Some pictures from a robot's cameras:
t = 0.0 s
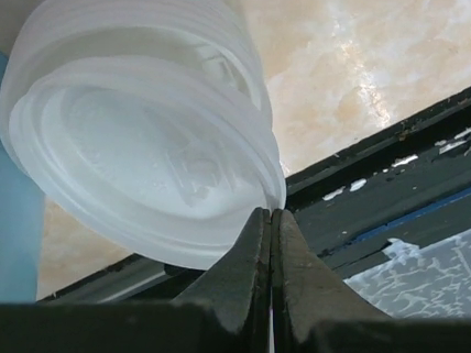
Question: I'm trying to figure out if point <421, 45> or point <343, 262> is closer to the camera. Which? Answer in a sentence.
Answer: I'd say point <421, 45>.

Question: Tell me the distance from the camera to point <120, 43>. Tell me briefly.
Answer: Roughly 0.140 metres.

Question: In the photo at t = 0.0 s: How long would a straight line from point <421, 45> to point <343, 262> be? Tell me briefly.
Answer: About 0.194 metres, straight-line.

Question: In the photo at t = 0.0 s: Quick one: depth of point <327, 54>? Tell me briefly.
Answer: Maybe 0.208 metres.

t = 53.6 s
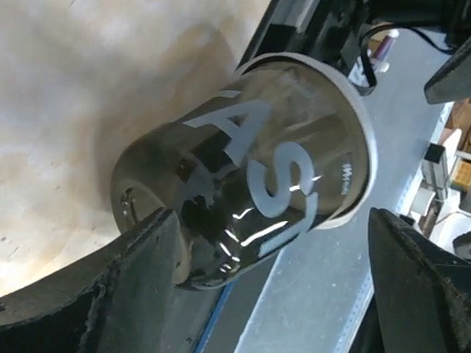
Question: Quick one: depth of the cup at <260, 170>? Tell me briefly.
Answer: 0.173 metres.

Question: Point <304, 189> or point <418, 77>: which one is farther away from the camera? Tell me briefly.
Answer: Probably point <418, 77>.

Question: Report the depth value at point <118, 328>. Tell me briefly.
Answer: Around 0.095 metres.

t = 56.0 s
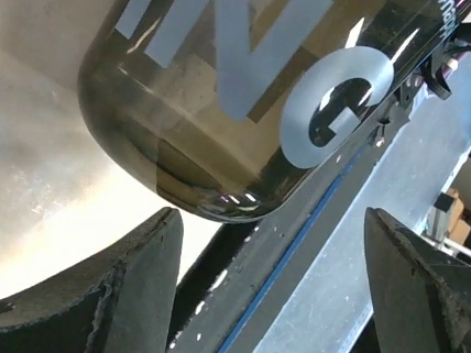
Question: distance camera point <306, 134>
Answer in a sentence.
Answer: Its depth is about 0.103 metres.

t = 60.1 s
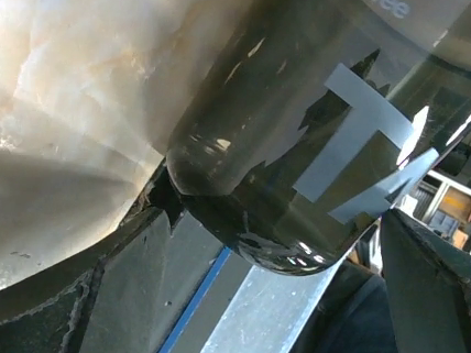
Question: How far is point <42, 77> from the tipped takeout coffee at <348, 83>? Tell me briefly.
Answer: Somewhere around 0.067 metres.

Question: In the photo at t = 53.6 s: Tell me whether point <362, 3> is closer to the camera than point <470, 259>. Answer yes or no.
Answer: no

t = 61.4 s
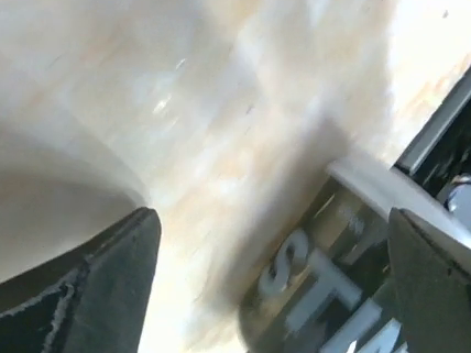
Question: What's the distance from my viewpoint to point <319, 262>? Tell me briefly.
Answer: Roughly 0.211 metres from the viewpoint.

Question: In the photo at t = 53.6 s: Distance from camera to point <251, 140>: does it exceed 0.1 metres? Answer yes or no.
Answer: yes

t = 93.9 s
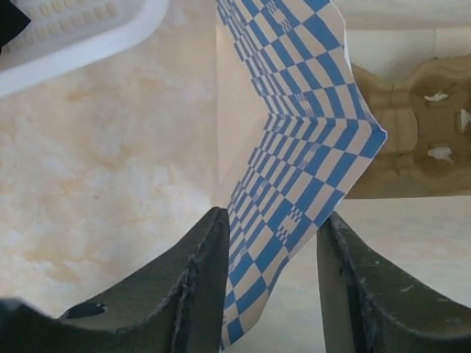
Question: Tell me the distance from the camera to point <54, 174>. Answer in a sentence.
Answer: The camera is 0.394 metres from point <54, 174>.

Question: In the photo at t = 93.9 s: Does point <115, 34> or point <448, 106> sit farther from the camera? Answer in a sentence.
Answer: The more distant is point <448, 106>.

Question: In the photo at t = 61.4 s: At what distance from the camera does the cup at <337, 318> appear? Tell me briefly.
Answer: Roughly 0.201 metres from the viewpoint.

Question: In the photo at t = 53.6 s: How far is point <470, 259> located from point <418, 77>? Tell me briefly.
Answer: About 0.405 metres.

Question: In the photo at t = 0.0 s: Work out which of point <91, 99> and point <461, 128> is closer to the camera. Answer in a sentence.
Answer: Point <91, 99> sits closer.

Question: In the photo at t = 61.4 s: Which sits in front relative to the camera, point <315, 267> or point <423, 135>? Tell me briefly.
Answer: Should be point <315, 267>.

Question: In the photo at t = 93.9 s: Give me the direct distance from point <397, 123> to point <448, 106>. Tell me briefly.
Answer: Just about 0.073 metres.

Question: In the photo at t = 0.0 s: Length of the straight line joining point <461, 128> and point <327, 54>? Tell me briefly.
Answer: Estimated: 0.110 metres.

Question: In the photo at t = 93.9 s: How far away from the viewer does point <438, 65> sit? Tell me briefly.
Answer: Depth: 0.354 metres.

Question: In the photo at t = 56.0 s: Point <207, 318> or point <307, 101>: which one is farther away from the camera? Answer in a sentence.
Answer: Point <207, 318>, it's more distant.

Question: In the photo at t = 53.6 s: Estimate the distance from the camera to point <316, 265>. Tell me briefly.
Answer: 0.456 metres from the camera.

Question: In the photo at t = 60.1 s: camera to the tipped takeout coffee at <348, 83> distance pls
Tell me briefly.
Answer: 0.107 metres, roughly.

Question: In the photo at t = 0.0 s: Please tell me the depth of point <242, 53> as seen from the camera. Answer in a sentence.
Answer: Point <242, 53> sits about 0.161 metres away.

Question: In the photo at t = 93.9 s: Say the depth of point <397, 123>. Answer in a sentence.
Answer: Its depth is about 0.356 metres.

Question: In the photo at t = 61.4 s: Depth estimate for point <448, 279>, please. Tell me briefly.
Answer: 0.096 metres, roughly.

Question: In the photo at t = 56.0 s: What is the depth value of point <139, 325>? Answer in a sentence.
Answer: Its depth is about 0.105 metres.

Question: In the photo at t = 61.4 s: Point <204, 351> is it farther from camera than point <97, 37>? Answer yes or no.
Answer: yes

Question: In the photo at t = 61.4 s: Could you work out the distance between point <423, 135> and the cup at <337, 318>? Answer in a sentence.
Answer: It's about 0.196 metres.

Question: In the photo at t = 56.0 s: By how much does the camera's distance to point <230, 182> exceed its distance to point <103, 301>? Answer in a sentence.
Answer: It's 0.020 metres deeper.

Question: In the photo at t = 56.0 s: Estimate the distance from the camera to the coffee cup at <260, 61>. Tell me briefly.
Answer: 0.094 metres from the camera.

